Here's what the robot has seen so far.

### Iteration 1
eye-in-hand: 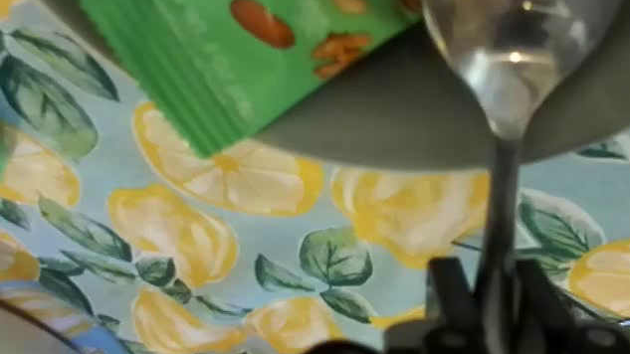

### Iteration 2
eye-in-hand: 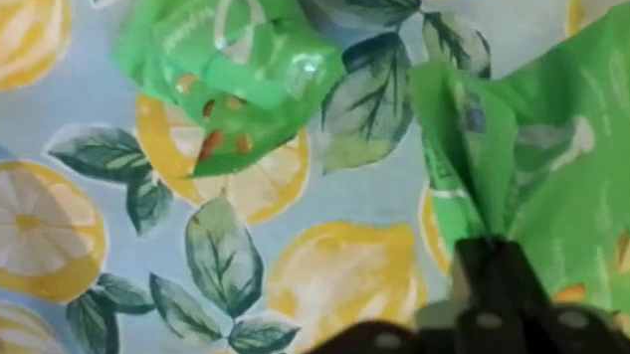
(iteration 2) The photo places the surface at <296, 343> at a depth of 336mm.
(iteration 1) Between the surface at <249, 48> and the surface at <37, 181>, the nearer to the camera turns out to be the surface at <249, 48>.
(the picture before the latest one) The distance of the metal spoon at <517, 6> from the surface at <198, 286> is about 300mm.
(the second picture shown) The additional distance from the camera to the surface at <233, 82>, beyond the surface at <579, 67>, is 75mm.
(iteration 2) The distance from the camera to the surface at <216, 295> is 337mm.
